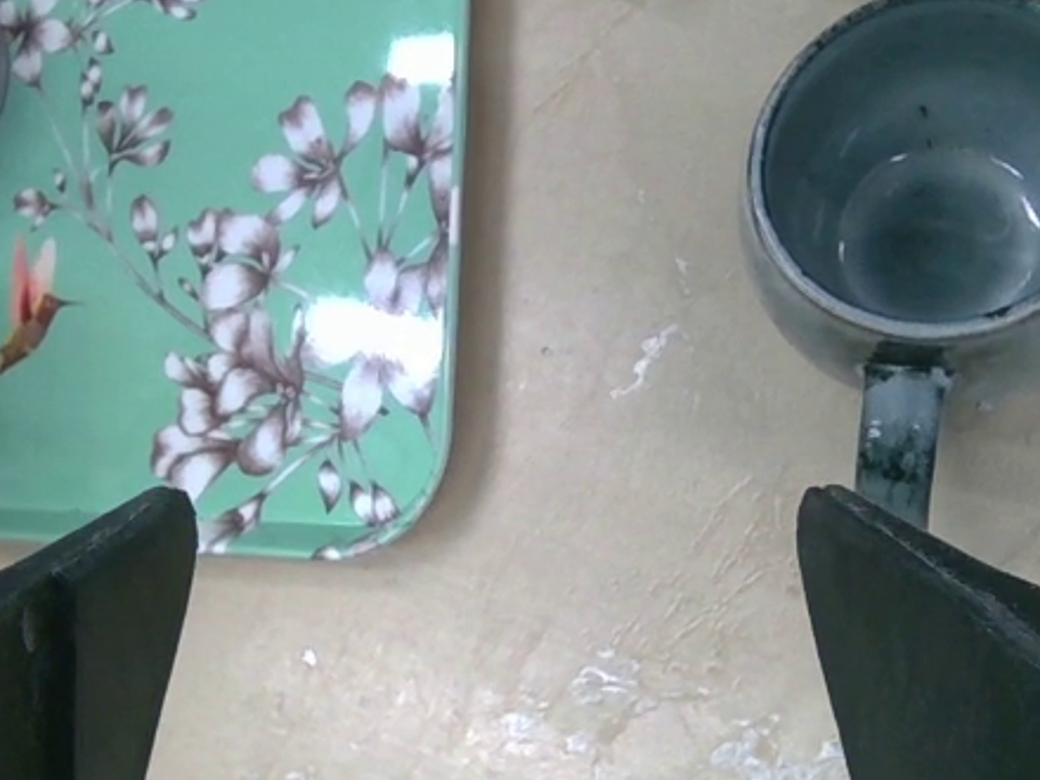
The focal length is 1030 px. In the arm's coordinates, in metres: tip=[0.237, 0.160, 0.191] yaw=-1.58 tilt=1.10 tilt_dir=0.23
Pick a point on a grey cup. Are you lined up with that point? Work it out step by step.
Grey cup: at (941, 171)
Going straight down, the gripper lands at: (746, 532)
Gap right in the picture: about 0.062 m
Gap up in the picture: about 0.101 m
Picture right, in the arm's axes = (cos(yaw), sin(yaw)) = (cos(-1.58), sin(-1.58)) = (-0.009, -1.000)
Picture up, in the arm's axes = (-sin(yaw), cos(yaw)) = (1.000, -0.009)
Move = gap right * picture right + gap up * picture up = 0.062 * (-0.009, -1.000) + 0.101 * (1.000, -0.009) = (0.100, -0.063) m
Target = tip + move = (0.237, 0.160) + (0.100, -0.063) = (0.337, 0.097) m
Distance to move = sqrt(0.100^2 + (-0.063)^2) = 0.118 m
Lined up (within 0.02 m)? 0.118 >= 0.02, so no
